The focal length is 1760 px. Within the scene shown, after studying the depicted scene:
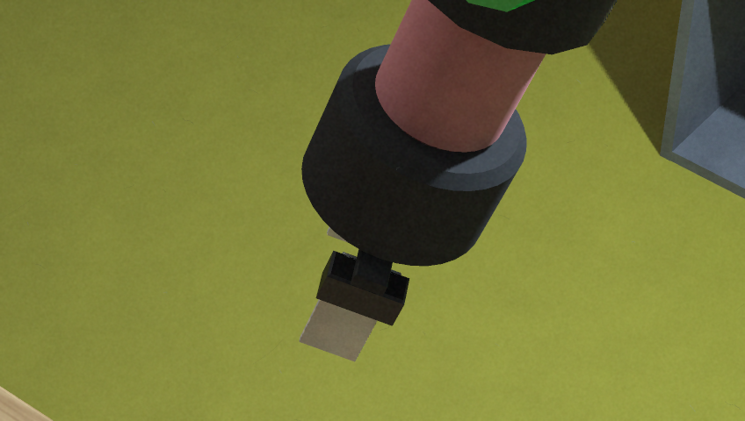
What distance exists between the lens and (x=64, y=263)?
1.753 metres

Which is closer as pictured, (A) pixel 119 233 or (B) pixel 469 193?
(B) pixel 469 193

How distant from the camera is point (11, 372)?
1.652 m

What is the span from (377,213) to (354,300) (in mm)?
39

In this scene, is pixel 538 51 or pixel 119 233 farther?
pixel 119 233

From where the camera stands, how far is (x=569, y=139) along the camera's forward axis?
1.877 meters

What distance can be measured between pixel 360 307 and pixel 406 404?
0.988 metres

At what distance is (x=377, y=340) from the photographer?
5.500ft

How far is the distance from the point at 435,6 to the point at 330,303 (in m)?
0.136

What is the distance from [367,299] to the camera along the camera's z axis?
640 mm

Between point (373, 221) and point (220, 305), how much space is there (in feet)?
3.613

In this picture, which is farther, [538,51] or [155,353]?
[155,353]

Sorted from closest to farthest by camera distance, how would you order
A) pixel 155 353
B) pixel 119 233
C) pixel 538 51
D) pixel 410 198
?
pixel 538 51 → pixel 410 198 → pixel 155 353 → pixel 119 233

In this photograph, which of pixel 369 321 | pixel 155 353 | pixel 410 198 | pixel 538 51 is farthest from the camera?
pixel 155 353

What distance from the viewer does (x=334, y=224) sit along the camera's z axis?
0.633 meters

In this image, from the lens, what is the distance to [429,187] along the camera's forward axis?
60.7 centimetres

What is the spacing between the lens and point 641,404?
1.618 m

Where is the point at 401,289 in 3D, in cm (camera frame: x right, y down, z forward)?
(1.1, 2.9, 64.2)

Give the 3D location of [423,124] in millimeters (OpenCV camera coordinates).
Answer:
(18, -30, 604)

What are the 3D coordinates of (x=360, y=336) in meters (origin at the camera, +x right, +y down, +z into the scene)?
(-0.005, 0.048, 0.670)

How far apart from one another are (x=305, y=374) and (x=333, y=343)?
97.8 centimetres

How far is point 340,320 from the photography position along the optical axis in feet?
2.185

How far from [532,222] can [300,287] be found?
250 mm
